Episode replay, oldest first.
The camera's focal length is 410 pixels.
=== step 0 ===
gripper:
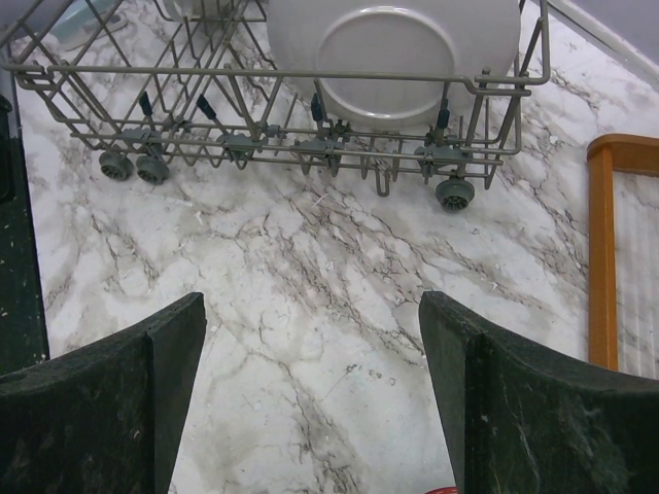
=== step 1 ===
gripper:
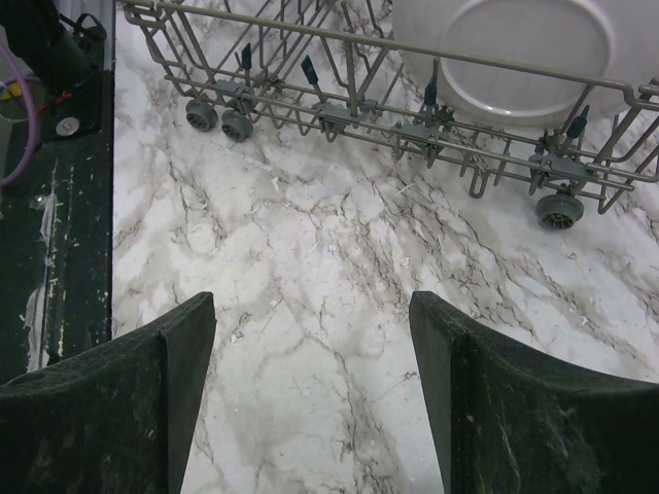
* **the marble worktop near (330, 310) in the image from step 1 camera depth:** 13.9 inches
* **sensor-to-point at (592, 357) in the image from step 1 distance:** 12.4 inches
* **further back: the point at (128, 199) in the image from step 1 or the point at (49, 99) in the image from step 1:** the point at (49, 99) in the image from step 1
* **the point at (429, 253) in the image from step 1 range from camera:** 14.5 inches
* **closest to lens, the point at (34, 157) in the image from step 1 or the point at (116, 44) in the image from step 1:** the point at (34, 157) in the image from step 1
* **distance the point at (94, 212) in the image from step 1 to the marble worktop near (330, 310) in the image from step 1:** 11.0 inches
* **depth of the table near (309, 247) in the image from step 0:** 15.9 inches
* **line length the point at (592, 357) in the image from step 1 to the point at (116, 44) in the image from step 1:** 26.2 inches
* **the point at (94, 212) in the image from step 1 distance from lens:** 16.9 inches
